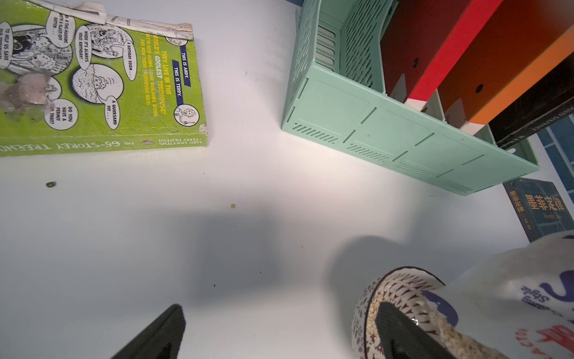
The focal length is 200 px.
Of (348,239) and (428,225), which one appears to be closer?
(348,239)

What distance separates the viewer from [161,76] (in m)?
0.197

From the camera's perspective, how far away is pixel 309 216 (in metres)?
0.228

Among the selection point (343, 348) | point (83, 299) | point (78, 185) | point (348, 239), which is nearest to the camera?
point (83, 299)

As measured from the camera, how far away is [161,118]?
18.7 cm

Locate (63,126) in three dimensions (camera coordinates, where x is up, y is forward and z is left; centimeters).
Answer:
(4.9, 15.7, 16.9)

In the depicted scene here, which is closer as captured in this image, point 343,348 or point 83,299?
point 83,299

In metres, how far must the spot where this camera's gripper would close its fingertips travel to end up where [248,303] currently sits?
0.099

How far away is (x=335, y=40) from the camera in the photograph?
0.352 m

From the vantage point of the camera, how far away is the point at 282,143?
251 millimetres

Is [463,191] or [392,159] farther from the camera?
[463,191]

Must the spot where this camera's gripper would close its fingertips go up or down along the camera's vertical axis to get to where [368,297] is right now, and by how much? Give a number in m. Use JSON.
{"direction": "down", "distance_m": 0.029}

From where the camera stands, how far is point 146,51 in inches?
7.81

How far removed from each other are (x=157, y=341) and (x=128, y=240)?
12.8 centimetres

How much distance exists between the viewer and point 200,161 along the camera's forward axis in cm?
20.9

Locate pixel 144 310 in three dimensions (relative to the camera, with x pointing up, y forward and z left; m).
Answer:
(-0.086, 0.156, 0.106)

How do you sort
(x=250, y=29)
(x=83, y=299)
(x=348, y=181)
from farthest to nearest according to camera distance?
(x=250, y=29), (x=348, y=181), (x=83, y=299)

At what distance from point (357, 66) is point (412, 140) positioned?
11.8 centimetres

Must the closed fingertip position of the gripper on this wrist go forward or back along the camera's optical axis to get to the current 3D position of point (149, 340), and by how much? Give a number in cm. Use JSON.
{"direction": "back", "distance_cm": 2.5}

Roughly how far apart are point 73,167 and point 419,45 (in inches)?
13.23

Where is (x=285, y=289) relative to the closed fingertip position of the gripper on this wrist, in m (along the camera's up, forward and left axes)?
(-0.037, 0.099, -0.005)

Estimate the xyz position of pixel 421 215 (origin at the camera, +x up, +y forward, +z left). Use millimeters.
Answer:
(-31, 283, -199)

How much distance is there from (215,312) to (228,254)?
0.045 metres

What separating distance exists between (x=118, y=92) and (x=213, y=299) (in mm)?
191

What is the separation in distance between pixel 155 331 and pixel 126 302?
0.368 ft

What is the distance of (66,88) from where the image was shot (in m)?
0.164

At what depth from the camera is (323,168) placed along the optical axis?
0.257 metres
